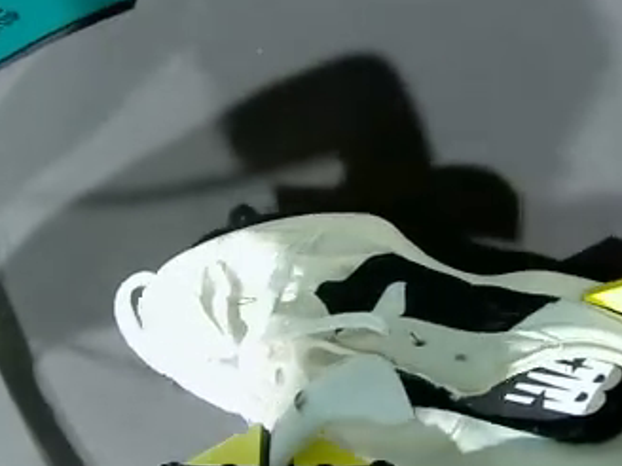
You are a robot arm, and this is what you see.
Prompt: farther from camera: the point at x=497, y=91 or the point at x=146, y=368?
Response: the point at x=146, y=368

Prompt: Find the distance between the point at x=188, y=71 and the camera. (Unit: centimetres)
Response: 24.0 cm

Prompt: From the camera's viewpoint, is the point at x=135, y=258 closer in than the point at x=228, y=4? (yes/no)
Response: no

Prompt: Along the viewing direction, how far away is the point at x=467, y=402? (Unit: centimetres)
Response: 17.0 cm

